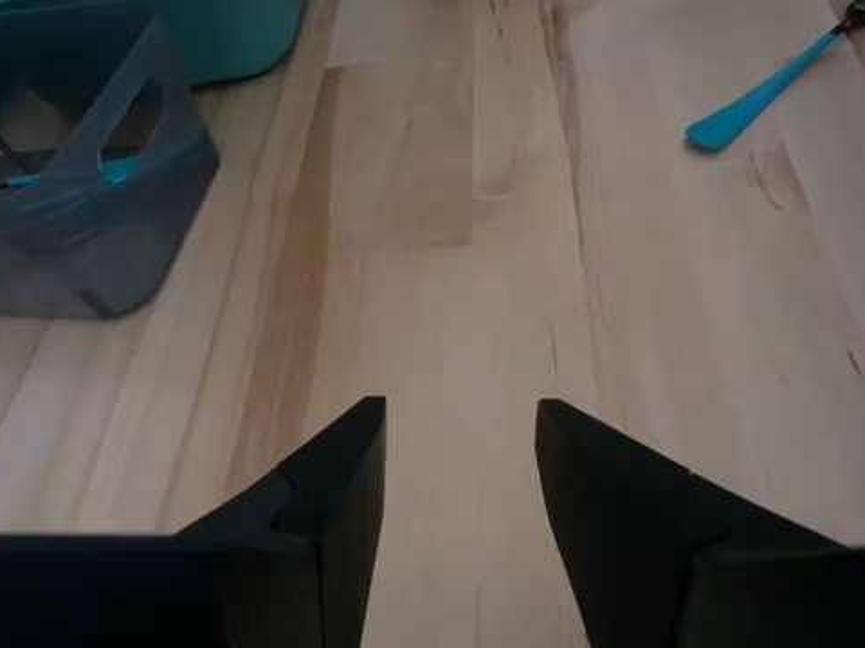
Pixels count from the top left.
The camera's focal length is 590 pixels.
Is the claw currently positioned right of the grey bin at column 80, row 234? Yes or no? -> Yes
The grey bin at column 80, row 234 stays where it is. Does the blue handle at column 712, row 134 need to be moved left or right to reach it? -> Left
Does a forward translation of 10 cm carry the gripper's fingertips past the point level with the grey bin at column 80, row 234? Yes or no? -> No
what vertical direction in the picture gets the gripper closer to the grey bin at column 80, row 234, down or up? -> Up
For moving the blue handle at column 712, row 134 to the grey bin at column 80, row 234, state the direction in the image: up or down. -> Down
